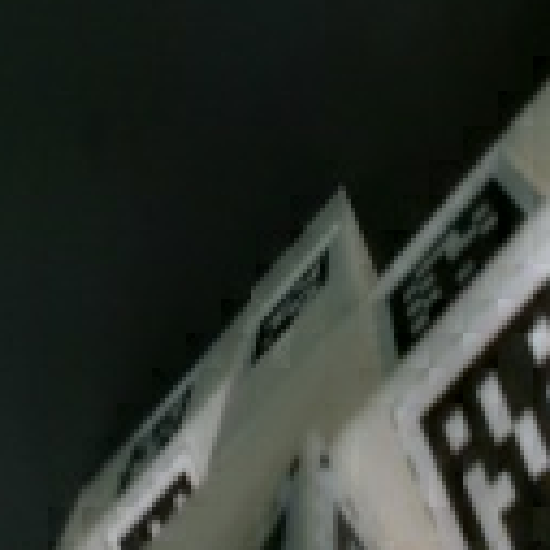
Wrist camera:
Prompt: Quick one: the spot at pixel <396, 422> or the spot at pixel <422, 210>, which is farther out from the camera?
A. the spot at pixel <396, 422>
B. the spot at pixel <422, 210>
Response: B

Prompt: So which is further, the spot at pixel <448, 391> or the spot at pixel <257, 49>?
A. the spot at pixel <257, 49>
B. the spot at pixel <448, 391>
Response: A

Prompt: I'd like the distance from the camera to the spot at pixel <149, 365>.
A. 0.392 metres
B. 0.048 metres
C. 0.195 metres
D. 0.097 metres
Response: C

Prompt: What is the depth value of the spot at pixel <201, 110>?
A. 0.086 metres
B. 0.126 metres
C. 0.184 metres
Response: C

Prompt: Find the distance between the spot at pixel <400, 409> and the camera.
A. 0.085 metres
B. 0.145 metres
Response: A

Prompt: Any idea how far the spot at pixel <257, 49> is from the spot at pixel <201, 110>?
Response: 0.018 metres

